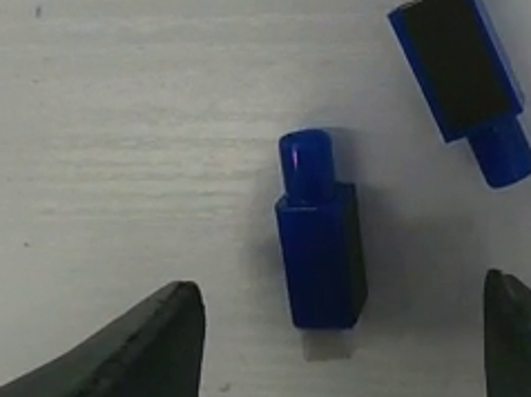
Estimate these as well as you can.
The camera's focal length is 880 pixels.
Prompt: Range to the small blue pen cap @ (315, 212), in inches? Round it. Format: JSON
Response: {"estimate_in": 6}

